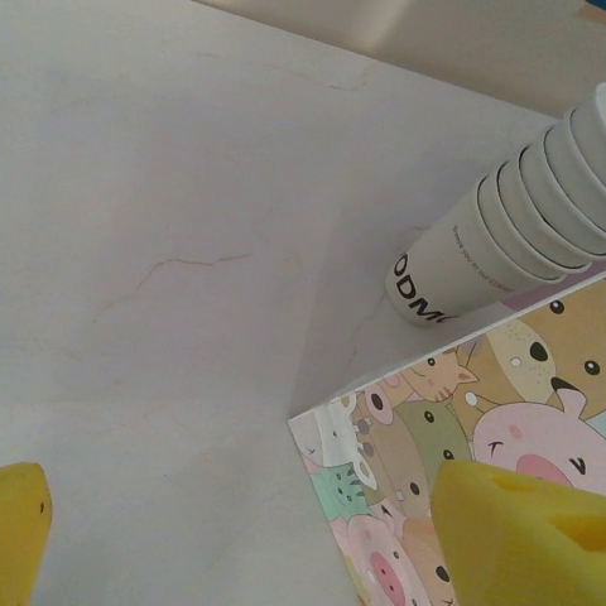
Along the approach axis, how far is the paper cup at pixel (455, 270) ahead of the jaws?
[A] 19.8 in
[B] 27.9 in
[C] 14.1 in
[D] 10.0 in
[D]
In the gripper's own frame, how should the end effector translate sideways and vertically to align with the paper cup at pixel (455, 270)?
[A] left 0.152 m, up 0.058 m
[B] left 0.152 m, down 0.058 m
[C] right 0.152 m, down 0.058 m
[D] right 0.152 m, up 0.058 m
[C]
